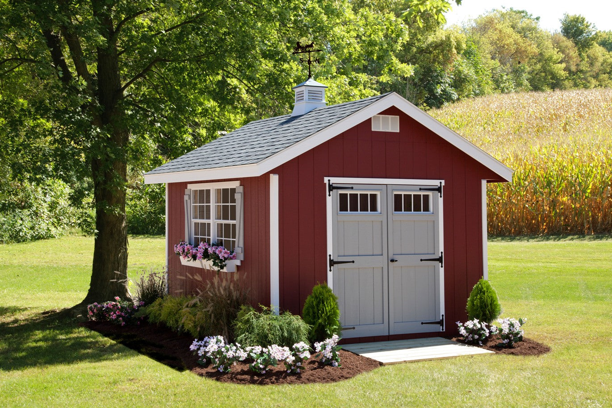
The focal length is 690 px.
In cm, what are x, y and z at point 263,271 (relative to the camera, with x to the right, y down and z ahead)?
(-57, 91, 920)

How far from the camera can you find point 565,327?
35.0 ft

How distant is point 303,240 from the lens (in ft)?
30.3

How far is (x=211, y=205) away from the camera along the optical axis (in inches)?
417

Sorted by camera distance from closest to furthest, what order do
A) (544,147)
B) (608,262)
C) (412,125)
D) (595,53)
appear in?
(412,125) → (608,262) → (544,147) → (595,53)

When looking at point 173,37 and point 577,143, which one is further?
point 577,143

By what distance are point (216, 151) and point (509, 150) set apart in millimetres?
15698

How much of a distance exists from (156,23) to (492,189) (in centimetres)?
1318

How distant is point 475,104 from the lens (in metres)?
39.1

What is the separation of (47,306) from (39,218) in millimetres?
14909

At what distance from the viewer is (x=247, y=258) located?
9648mm

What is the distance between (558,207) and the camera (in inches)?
849

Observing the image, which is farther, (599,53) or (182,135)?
(599,53)

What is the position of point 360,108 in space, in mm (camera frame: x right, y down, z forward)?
(759, -1340, 9609)

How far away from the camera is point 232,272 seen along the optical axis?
10.0 metres

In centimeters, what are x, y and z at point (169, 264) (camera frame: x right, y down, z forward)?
(-245, 108, 1234)

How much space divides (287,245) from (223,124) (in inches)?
231

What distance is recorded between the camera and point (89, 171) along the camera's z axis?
11352mm

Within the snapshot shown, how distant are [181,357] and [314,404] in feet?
8.48

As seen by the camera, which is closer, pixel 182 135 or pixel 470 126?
pixel 182 135

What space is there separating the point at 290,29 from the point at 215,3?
2.46 m

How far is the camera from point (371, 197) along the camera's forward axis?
32.1 feet

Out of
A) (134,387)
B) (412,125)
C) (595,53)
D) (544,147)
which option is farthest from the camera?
(595,53)
